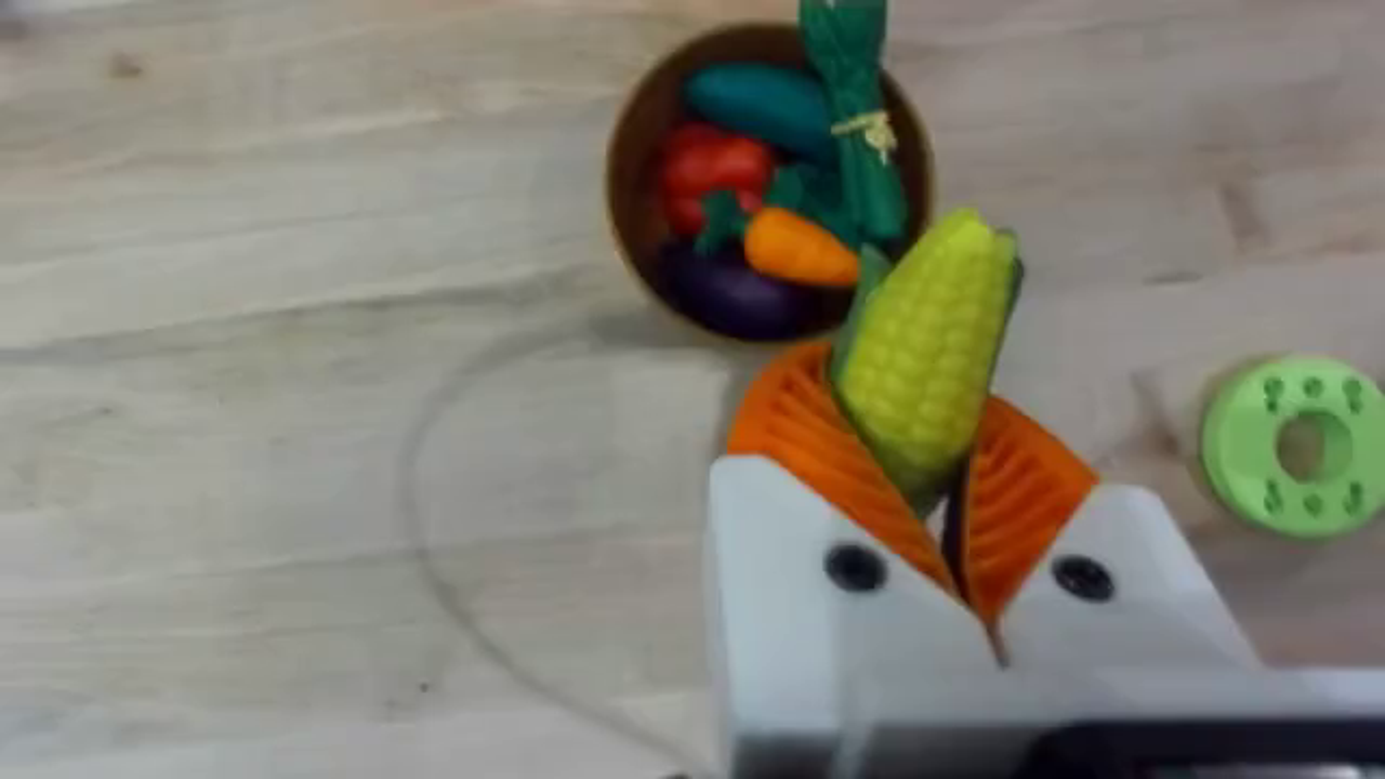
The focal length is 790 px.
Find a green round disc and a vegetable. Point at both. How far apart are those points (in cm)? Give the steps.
Green round disc: at (1301, 392), depth ~ 40.9 cm
Vegetable: at (715, 161), depth ~ 39.9 cm
Difference in the image plane ~ 32.7 cm
Depth difference = 40.9 - 39.9 = 1.0 cm
Total distance = sqrt(difference in the image plane**2 + depth difference**2) = sqrt(32.7**2 + 1.0**2) = 32.7 cm
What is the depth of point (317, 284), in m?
0.46
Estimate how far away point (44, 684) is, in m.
0.43
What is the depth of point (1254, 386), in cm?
40.9
